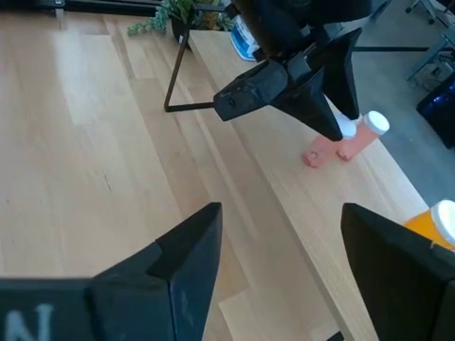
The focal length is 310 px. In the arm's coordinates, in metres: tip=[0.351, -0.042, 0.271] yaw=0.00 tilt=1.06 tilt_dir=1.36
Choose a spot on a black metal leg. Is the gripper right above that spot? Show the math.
Black metal leg: at (198, 105)
Where the gripper would land: (164, 339)
Gap right in the picture ≈ -0.003 m
Gap up in the picture ≈ 0.349 m
Picture right, in the arm's axes = (cos(yaw), sin(yaw)) = (cos(0.00), sin(0.00)) = (1.000, 0.000)
Picture up, in the arm's axes = (-sin(yaw), cos(yaw)) = (0.000, 1.000)
Move = gap right × picture right + gap up × picture up = -0.003 × (1.000, 0.000) + 0.349 × (0.000, 1.000) = (-0.003, 0.349) m
Target = tip + move = (0.351, -0.042) + (-0.003, 0.349) = (0.348, 0.307) m
Length of the move = √((-0.003)² + 0.349²) = 0.349 m
Lined up (within 0.02 m)? 0.349 ≥ 0.02, so no
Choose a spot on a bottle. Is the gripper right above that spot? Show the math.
Bottle: at (373, 124)
Where the gripper would land: (164, 339)
Gap right in the picture ≈ 0.152 m
Gap up in the picture ≈ 0.172 m
Picture right, in the arm's axes = (cos(yaw), sin(yaw)) = (cos(0.00), sin(0.00)) = (1.000, 0.000)
Picture up, in the arm's axes = (-sin(yaw), cos(yaw)) = (0.000, 1.000)
Move = gap right × picture right + gap up × picture up = 0.152 × (1.000, 0.000) + 0.172 × (0.000, 1.000) = (0.152, 0.172) m
Target = tip + move = (0.351, -0.042) + (0.152, 0.172) = (0.503, 0.130) m
Length of the move = √(0.152² + 0.172²) = 0.230 m
Lined up (within 0.02 m)? 0.230 ≥ 0.02, so no
